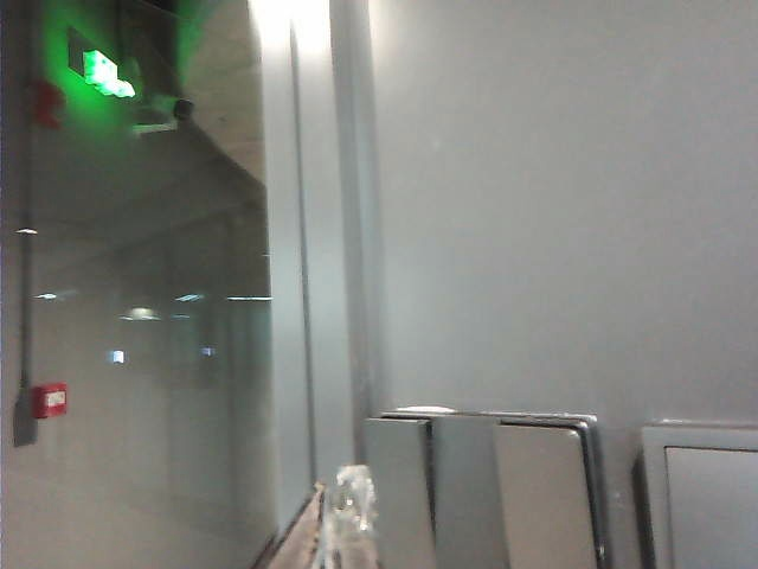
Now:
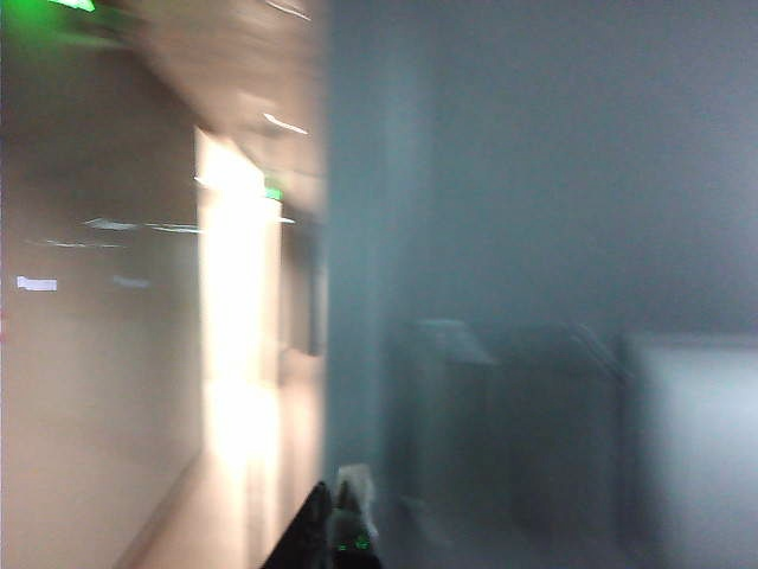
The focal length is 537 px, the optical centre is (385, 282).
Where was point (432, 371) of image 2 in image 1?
[397, 442]
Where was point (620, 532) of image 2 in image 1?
out of view
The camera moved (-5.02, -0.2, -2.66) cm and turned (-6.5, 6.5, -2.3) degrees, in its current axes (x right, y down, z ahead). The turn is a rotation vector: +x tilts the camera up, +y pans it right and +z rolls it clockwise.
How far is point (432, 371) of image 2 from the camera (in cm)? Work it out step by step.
Same point in image 1: (397, 442)
Lens distortion: small
Corrected for the turn = (397, 442) rotated by (6.5, -6.5, 2.3) degrees = (331, 377)
Parallax in x = 331 - 432 = -101 px
Pixels from centre = 331 - 385 = -54 px
Depth = (focal length * move right - pixels from centre * move ahead) / parallax = (537 * (-5.02) - (-54) * (-2.66)) / (-101) = (-2695.74 - 143.64) / (-101) = -2839.38 / (-101) = 28.1 cm
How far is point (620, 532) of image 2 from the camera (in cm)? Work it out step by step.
Same point in image 1: out of view, so can't triangulate
Depth ≈ 24.9 cm
